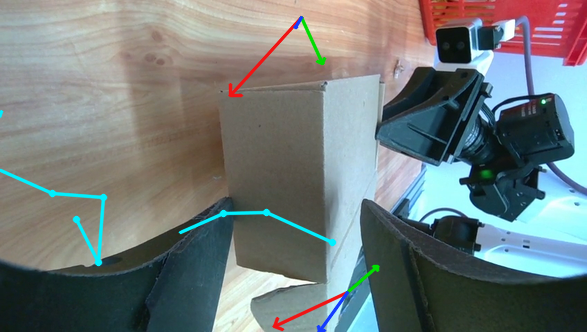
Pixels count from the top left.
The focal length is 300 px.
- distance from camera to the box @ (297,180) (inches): 5.1
